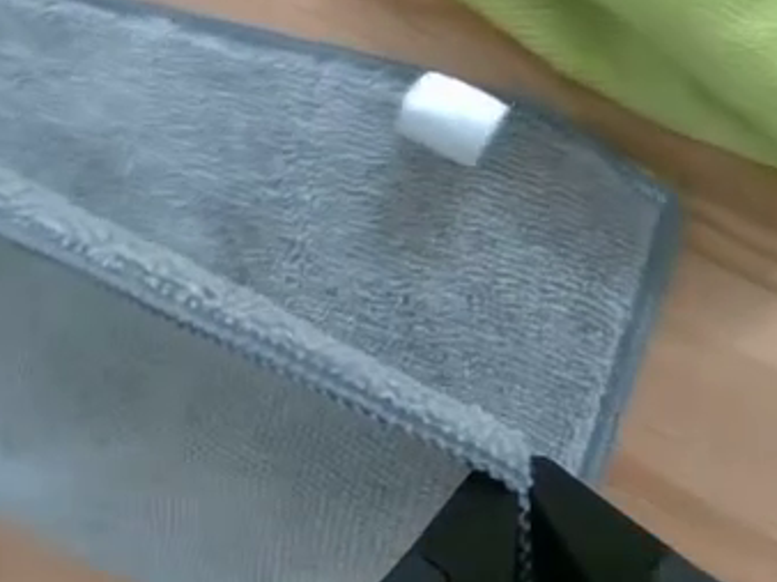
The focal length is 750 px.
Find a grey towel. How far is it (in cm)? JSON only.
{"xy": [120, 385], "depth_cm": 20.8}
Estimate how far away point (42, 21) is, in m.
0.207
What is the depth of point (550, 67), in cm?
18.0
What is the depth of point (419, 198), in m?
0.187
